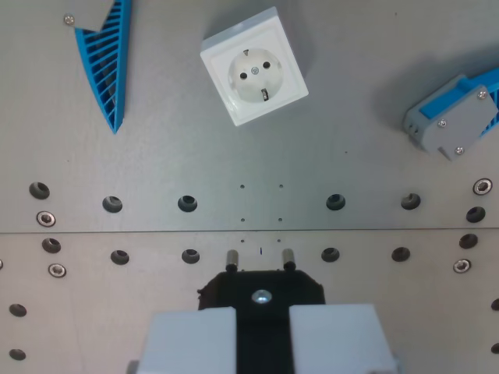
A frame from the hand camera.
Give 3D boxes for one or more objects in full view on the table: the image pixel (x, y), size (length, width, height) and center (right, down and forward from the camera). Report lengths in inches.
white power socket: [252, 65], [2.5, 2.3, 2.0], [0.1, -3.7, 14.2] in

